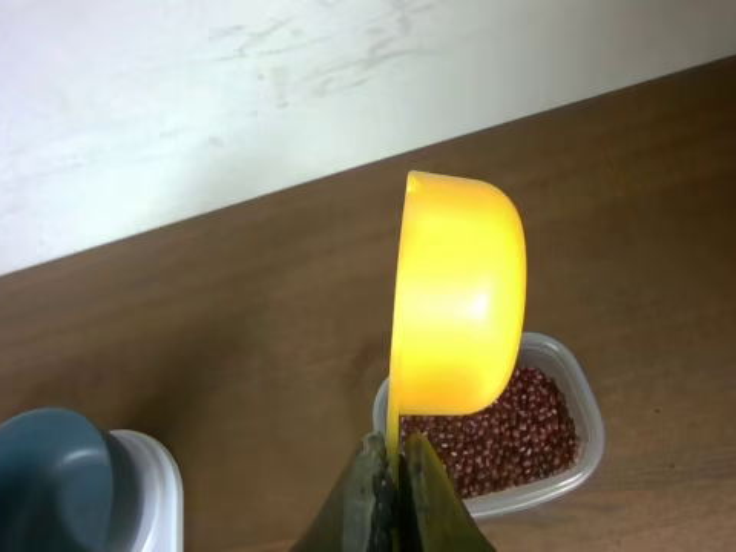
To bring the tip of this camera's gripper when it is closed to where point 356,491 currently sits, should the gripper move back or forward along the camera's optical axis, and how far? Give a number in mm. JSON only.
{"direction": "back", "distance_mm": 25}

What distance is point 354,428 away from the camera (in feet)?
1.494

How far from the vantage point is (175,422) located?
50.5cm

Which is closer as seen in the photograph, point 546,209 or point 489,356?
point 489,356

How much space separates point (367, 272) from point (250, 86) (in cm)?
21.9

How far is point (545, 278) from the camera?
477mm

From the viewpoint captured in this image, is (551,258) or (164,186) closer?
(551,258)

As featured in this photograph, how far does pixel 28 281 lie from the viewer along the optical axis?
657 mm

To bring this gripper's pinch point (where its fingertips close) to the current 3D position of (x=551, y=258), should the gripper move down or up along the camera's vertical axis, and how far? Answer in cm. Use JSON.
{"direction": "up", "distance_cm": 5.2}

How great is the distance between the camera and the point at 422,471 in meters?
0.074

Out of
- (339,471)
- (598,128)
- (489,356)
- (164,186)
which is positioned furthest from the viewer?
(164,186)

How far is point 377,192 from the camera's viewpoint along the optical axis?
584mm

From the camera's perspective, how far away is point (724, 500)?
0.353m

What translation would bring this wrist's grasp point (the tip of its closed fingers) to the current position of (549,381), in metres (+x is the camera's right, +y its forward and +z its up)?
(0.141, 0.299, -0.050)

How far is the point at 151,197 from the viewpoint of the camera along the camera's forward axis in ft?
1.968

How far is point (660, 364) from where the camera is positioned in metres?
0.411

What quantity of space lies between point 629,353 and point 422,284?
396mm

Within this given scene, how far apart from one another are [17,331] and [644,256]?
0.708m

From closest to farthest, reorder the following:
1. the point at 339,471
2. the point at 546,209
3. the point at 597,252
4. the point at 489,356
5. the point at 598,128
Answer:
the point at 489,356 → the point at 339,471 → the point at 597,252 → the point at 546,209 → the point at 598,128

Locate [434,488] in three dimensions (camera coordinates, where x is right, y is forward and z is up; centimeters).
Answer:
(0.9, 6.9, -3.0)

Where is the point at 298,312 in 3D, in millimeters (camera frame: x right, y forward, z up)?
(-73, 532, -38)

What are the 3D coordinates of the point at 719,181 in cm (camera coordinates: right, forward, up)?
(35.7, 47.8, 9.6)

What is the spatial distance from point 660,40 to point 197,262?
57.9cm

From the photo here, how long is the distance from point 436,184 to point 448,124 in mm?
497

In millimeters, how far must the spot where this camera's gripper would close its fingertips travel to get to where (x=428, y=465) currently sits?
19

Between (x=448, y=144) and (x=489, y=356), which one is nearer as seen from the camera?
(x=489, y=356)

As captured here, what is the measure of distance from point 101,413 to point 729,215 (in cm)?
66.2
